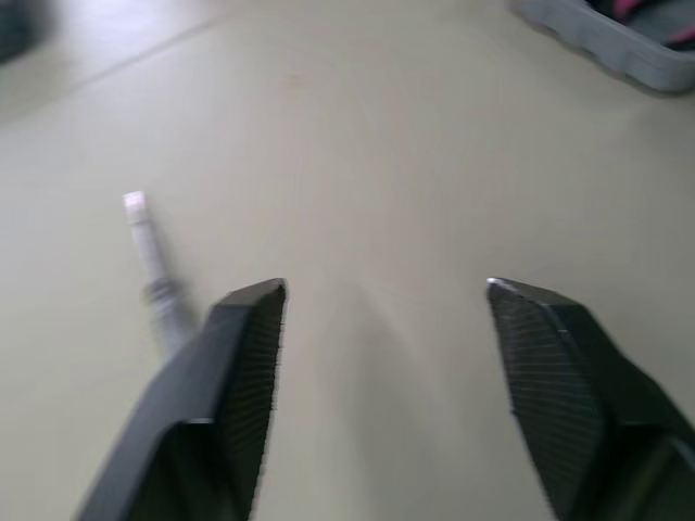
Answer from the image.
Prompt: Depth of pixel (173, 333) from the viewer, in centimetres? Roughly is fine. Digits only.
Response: 15

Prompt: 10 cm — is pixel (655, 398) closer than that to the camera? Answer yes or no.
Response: yes

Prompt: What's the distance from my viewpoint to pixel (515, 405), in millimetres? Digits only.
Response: 84

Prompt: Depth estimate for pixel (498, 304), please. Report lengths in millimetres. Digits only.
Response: 97

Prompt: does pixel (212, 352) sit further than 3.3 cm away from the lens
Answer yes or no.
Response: yes

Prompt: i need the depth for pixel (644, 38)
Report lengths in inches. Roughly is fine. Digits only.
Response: 7

